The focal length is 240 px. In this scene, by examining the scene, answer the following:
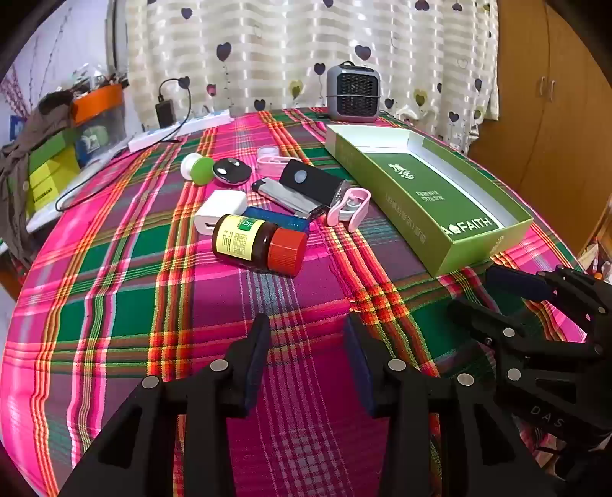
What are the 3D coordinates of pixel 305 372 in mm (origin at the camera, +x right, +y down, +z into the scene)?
(0, 56, 110)

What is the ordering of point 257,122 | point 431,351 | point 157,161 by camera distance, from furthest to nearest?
point 257,122
point 157,161
point 431,351

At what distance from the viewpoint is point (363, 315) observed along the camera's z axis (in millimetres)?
132

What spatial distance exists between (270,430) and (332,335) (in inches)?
2.41

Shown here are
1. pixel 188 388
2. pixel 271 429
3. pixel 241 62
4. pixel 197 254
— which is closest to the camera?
pixel 188 388

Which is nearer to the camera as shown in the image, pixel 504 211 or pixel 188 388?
pixel 188 388

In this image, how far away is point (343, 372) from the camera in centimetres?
10.9

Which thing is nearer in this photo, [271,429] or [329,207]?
[271,429]

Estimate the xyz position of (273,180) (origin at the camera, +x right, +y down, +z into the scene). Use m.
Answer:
(-0.032, -0.079, 0.224)

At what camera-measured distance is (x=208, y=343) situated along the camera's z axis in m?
0.12

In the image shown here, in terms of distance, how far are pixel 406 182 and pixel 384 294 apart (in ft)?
0.53

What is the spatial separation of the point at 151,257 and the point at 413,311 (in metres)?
0.20

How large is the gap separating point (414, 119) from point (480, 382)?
996 millimetres

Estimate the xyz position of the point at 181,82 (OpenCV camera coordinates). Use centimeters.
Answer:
(-37.9, -54.4, 49.2)

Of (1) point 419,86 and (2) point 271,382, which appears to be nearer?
(2) point 271,382

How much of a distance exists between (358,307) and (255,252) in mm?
69

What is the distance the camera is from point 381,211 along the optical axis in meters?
0.20

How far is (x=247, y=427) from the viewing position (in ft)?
0.29

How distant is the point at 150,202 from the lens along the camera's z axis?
22.4 cm

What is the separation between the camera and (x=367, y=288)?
146 mm

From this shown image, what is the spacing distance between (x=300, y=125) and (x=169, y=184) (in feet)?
0.91

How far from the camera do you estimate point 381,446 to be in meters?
0.08

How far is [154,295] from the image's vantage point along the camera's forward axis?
139 millimetres
